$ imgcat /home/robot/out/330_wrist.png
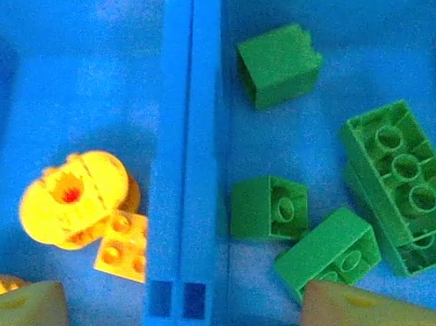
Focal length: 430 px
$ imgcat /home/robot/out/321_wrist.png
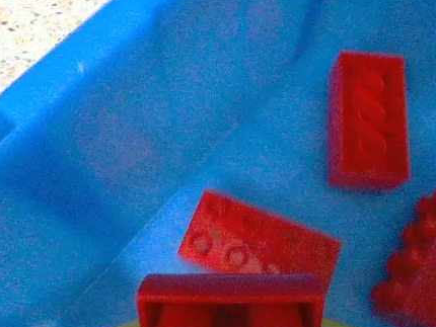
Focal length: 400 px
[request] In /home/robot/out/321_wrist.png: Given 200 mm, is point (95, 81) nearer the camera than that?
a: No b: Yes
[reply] b
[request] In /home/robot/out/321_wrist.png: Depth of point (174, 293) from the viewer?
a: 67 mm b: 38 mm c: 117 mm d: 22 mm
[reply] a
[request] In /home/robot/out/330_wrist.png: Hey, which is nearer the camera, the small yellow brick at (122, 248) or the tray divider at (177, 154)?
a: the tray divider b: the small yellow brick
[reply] a
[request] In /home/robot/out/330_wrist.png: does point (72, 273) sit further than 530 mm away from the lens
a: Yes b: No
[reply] b
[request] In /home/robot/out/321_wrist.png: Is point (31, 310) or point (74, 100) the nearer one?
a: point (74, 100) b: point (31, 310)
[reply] a
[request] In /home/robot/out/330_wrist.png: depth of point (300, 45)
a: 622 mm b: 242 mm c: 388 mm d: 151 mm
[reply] b
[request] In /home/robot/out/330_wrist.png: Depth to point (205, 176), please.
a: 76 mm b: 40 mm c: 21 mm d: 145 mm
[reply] d
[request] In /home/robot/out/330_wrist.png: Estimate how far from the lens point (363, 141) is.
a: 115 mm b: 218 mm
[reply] b
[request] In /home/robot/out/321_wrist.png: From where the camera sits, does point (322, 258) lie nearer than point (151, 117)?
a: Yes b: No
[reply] b
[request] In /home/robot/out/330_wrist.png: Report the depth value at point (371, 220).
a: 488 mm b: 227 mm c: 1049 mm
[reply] b
